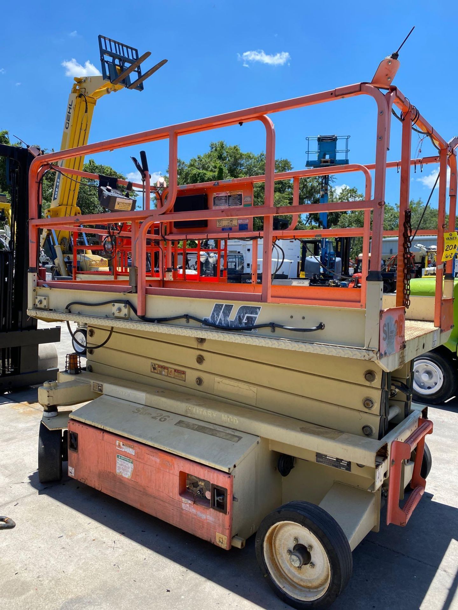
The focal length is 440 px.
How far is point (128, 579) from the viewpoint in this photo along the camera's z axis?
8.70ft

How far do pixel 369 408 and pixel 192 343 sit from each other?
1.39m

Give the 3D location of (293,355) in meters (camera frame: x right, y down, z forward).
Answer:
(0.42, 0.33, 2.89)

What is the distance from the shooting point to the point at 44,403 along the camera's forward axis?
12.7 ft

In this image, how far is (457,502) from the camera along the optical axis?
374 centimetres

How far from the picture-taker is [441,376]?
631 centimetres

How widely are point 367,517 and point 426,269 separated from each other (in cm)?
545

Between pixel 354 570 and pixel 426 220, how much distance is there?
64305 mm

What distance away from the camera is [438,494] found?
3.87 m

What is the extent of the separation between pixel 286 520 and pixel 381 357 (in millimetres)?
1055

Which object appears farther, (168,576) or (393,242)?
(393,242)

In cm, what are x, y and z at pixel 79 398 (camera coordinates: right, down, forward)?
(-136, 85, 403)

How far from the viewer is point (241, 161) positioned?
121 ft

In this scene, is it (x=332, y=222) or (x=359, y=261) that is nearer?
(x=359, y=261)

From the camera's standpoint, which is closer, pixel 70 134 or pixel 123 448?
pixel 123 448

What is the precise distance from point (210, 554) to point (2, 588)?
1245 mm

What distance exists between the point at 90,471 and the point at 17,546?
695 mm

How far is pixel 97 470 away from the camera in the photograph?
11.3 ft

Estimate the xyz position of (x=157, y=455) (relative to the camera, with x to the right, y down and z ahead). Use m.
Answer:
(-0.49, 1.02, 2.99)

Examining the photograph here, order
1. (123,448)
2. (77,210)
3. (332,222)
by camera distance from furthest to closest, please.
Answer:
(332,222)
(77,210)
(123,448)

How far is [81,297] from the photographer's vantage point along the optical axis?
3.68 meters

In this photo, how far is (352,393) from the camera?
108 inches

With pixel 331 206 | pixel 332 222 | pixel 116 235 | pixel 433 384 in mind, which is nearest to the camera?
pixel 331 206
